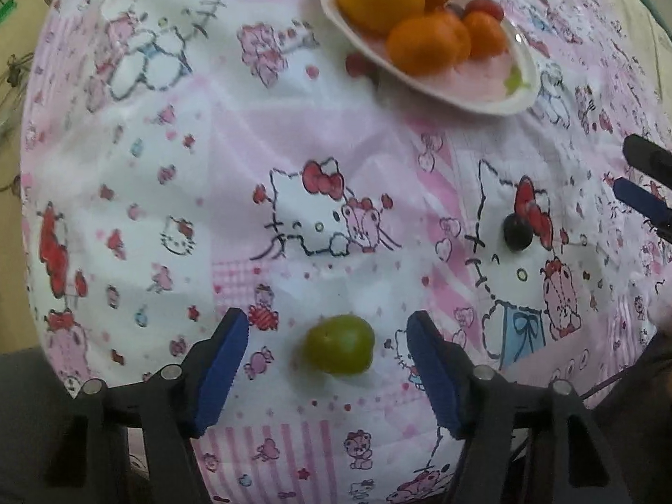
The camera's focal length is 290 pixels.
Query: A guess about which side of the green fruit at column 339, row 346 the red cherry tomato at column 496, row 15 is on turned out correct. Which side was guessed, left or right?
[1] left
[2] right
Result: 2
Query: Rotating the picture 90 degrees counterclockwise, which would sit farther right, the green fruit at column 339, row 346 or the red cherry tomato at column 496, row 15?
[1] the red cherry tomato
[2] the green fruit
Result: 2
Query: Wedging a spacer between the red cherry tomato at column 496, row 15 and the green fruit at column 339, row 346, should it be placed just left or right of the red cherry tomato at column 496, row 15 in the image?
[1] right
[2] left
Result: 2
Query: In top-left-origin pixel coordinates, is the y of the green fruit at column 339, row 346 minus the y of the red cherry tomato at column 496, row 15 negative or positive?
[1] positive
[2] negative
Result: 1
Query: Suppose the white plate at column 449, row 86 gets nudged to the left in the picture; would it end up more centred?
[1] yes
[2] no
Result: 1
